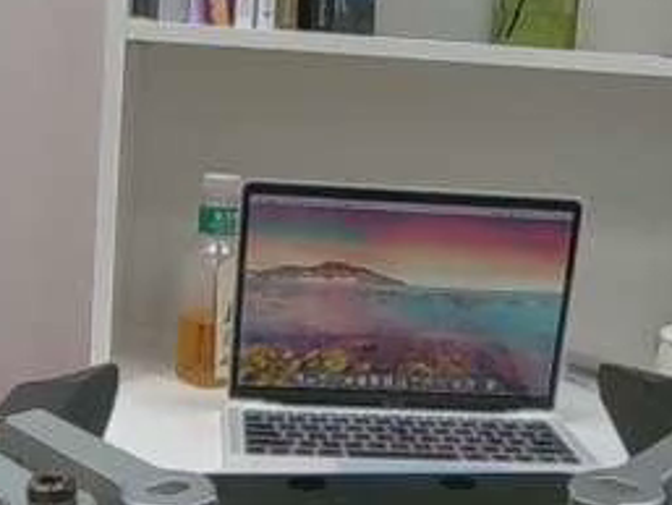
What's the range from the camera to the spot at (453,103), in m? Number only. 1.169
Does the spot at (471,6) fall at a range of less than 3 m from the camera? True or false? True.
